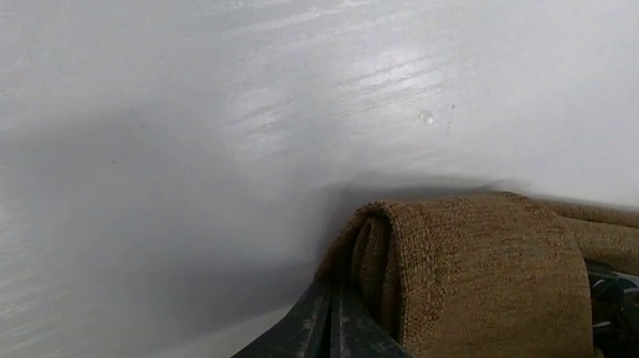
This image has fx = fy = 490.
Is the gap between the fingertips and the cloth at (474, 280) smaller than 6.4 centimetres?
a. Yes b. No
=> a. Yes
